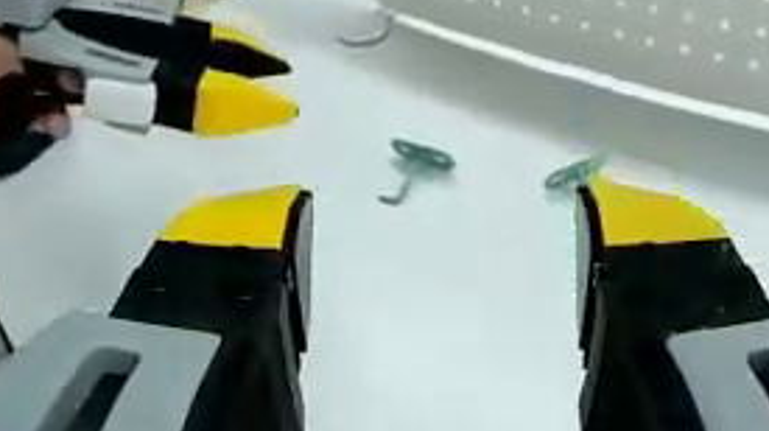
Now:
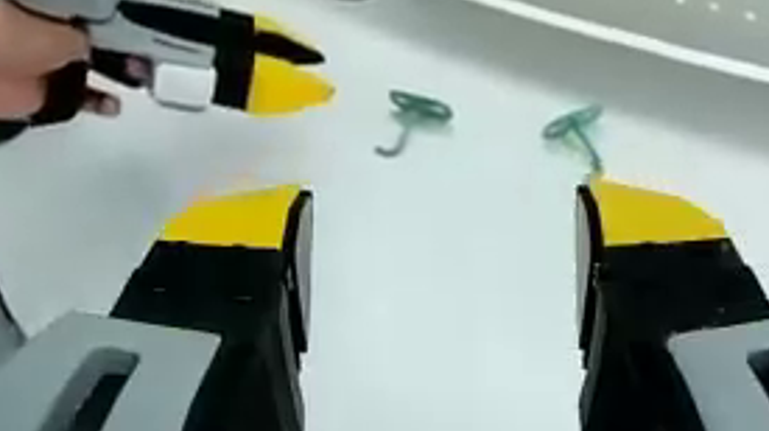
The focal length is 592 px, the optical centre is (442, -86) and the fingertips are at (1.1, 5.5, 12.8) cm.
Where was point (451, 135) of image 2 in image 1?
[454, 185]
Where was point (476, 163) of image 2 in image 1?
[479, 212]
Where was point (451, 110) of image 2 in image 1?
[454, 160]
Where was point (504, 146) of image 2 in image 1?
[508, 196]
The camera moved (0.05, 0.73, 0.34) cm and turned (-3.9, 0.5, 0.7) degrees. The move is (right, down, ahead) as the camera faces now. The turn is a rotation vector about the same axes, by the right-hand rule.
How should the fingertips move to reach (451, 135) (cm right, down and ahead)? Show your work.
Same point in image 1: (454, 185)
Lens distortion: too large to triangulate
Estimated depth ≈ 35.5 cm
Right of the camera ≈ 0.6 cm
Down from the camera ≈ 14.0 cm
From the fingertips = (right, down, depth) − fingertips = (0.6, 14.0, 35.5) − (1.1, 5.5, 12.8) = (-0.5, 8.5, 22.7) cm
Between the fingers? no
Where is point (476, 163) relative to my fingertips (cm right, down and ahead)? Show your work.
Same point in image 1: (479, 212)
Lens distortion: too large to triangulate
Estimated depth ≈ 33.1 cm
Right of the camera ≈ 2.1 cm
Down from the camera ≈ 14.9 cm
From the fingertips = (right, down, depth) − fingertips = (2.1, 14.9, 33.1) − (1.1, 5.5, 12.8) = (1.0, 9.4, 20.3) cm
Between the fingers? no
